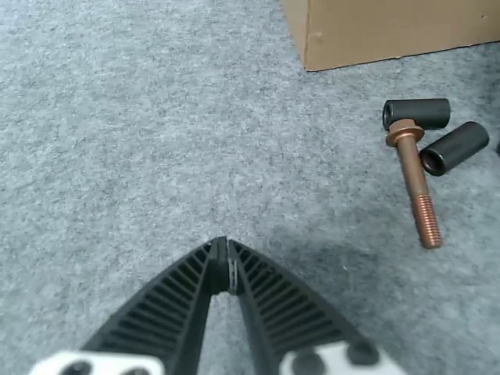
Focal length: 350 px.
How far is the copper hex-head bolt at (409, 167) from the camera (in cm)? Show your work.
Physical size ≈ 7.3 cm
Edge pixels: (402, 119), (422, 244)
Size in the image = sqrt((422 - 402)^2 + (244 - 119)^2) = 127 px
Distance from the camera = focal length * physical size / size in the image = 350 * 7.3 / 127 = 20.1 cm
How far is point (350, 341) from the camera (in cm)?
7.9
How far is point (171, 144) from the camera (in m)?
0.230
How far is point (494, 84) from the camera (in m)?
0.236
